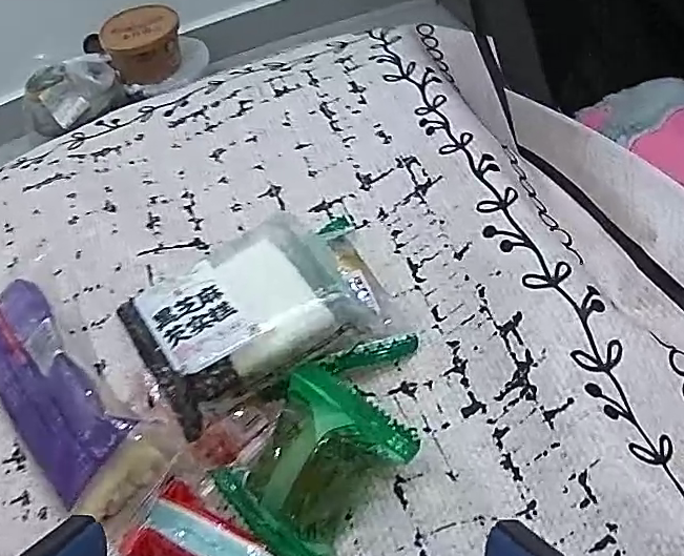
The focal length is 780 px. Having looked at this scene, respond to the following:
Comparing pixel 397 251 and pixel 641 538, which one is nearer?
pixel 641 538

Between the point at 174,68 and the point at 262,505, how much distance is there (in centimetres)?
112.6

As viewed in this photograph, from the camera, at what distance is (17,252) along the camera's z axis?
0.38 metres

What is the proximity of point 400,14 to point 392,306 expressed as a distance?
1.25 metres

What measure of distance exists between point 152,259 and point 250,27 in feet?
3.78

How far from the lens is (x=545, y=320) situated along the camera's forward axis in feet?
0.88

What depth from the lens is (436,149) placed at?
34.8 centimetres

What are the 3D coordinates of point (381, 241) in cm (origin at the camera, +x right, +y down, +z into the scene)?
(1.7, -1.6, 33.8)

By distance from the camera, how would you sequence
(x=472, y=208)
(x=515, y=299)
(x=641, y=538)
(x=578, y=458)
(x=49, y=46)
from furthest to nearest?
(x=49, y=46)
(x=472, y=208)
(x=515, y=299)
(x=578, y=458)
(x=641, y=538)

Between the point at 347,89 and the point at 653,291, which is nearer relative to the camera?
the point at 653,291

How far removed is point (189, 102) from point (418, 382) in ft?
0.77

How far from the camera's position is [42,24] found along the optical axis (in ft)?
4.19

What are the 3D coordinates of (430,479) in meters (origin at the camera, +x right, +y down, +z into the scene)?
(0.029, 0.066, 0.251)

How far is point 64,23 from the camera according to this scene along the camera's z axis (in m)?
1.29

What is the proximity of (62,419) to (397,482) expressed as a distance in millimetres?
123

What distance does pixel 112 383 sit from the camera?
312mm

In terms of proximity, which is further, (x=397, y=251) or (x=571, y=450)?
(x=397, y=251)

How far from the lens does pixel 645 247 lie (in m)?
0.29

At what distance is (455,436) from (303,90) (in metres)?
0.22

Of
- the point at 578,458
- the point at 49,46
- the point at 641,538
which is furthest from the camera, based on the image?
the point at 49,46

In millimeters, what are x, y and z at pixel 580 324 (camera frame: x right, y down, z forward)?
(83, 15, 263)

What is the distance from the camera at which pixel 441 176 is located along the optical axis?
337 mm

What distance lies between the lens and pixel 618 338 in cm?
26.0
